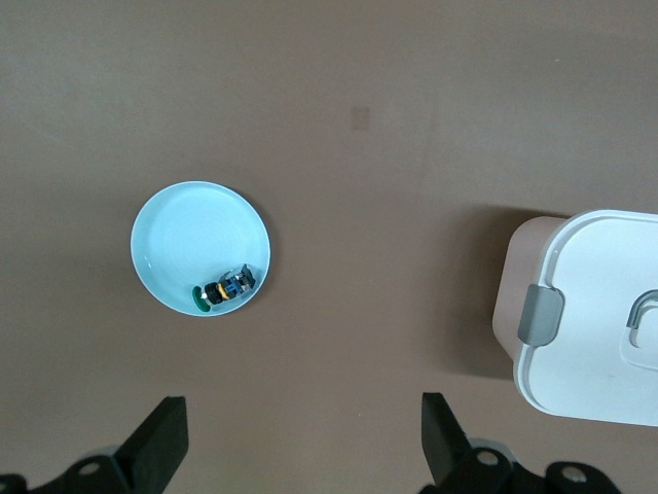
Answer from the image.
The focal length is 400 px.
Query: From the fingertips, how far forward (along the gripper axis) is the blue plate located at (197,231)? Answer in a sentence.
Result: I'd say 15.1 inches.
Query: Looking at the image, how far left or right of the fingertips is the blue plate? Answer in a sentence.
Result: It's 6.8 inches left.
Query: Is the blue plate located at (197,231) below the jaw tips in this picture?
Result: No.
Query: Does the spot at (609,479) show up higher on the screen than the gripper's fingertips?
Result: No.
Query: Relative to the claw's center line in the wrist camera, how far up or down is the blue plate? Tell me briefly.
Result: Should be 2.2 inches up.
